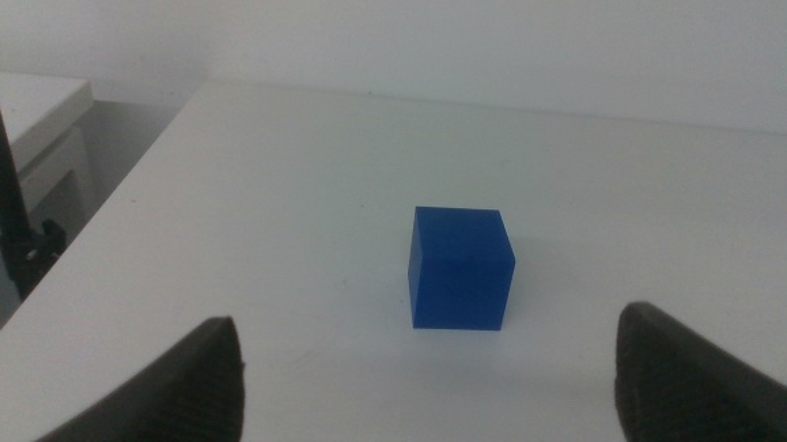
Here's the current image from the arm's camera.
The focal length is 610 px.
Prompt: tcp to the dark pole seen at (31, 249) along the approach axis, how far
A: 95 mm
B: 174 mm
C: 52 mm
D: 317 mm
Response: D

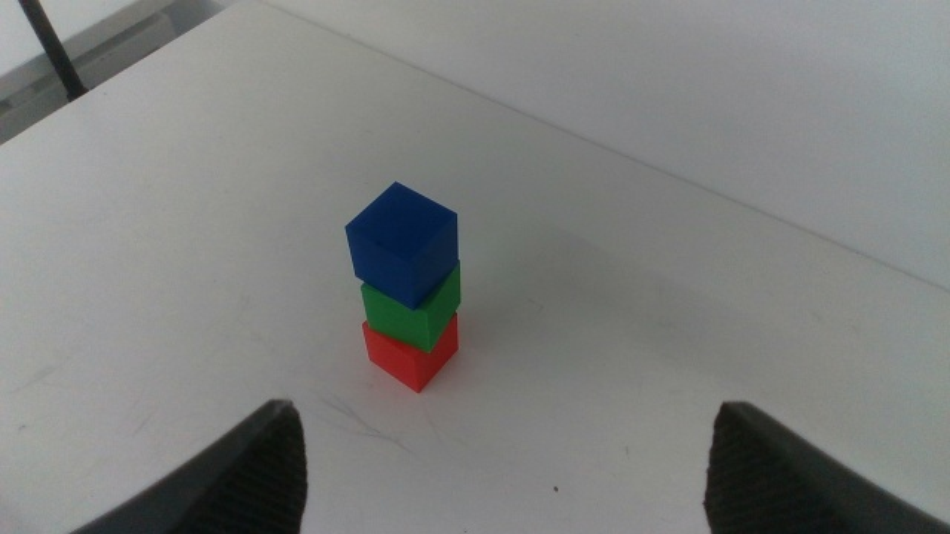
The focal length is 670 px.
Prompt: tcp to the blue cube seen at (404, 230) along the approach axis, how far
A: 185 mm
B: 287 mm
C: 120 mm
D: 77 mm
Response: B

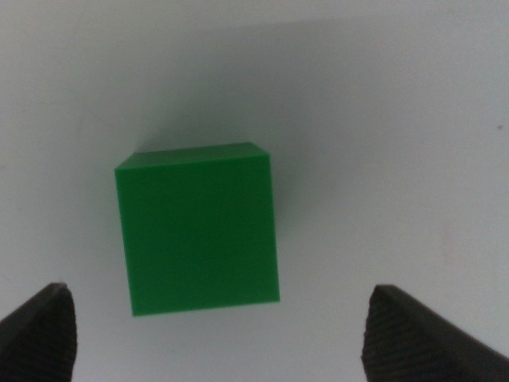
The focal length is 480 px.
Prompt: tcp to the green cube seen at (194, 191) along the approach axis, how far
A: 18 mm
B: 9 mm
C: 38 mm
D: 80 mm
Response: C

